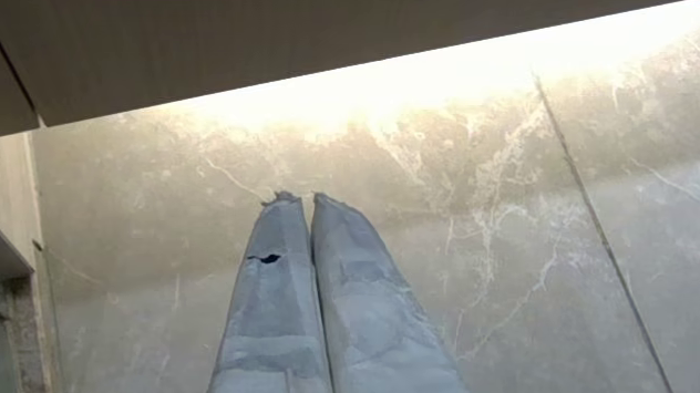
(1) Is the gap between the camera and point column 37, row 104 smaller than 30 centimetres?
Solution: no
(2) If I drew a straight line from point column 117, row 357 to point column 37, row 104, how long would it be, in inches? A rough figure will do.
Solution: Going straight from point column 117, row 357 to point column 37, row 104 covers 11 inches.
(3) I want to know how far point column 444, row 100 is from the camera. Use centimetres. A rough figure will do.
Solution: From the viewpoint of this photo, point column 444, row 100 is 82 centimetres away.
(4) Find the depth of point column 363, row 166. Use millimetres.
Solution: Point column 363, row 166 is at a depth of 775 millimetres.
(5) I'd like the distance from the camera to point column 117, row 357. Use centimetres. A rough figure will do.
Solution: The camera is separated from point column 117, row 357 by 65 centimetres.
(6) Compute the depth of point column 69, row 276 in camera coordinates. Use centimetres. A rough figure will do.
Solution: The distance from the camera to point column 69, row 276 is 68 centimetres.
